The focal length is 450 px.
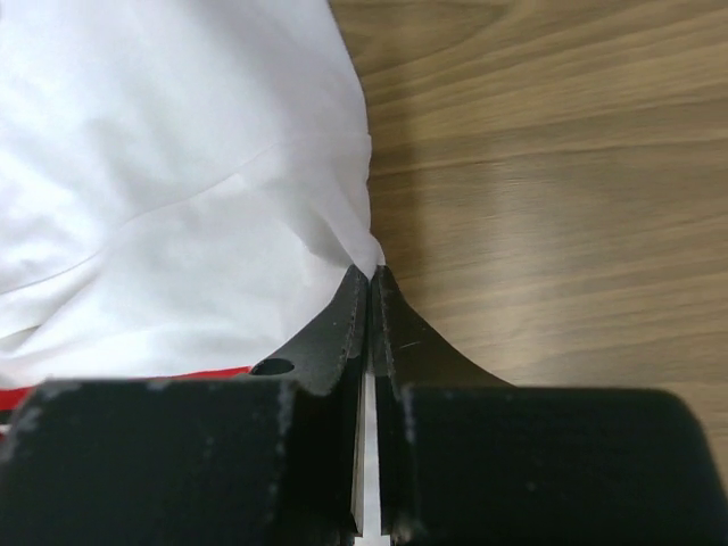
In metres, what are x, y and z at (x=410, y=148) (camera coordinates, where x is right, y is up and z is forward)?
(0.014, 0.037, 0.176)

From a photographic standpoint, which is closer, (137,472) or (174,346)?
(137,472)

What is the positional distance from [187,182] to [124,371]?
95 mm

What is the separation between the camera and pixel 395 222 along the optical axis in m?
0.179

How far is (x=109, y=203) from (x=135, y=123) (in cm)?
3.7

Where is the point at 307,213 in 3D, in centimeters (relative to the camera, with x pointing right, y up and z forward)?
(-2.7, 1.2, 17.5)

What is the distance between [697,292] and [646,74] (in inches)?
3.33

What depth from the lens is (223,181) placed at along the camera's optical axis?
183 mm

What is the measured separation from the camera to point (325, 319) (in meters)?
0.103

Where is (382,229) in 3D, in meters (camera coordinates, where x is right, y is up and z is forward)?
(0.003, 0.006, 0.181)

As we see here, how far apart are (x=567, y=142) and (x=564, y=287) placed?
56 mm

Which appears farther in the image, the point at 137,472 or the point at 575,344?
the point at 575,344

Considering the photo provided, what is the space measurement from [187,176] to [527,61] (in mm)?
145

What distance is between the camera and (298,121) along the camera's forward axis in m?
0.175

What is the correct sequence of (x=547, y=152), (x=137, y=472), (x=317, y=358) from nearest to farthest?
(x=137, y=472), (x=317, y=358), (x=547, y=152)

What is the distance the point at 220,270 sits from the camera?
190 millimetres

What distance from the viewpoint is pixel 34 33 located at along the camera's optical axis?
185 mm

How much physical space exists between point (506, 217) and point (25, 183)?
21.6 cm

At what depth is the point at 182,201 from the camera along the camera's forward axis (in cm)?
18.9

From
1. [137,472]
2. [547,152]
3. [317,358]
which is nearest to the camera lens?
[137,472]

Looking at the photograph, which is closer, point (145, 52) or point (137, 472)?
point (137, 472)

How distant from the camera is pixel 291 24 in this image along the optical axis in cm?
17.7

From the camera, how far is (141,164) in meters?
0.186
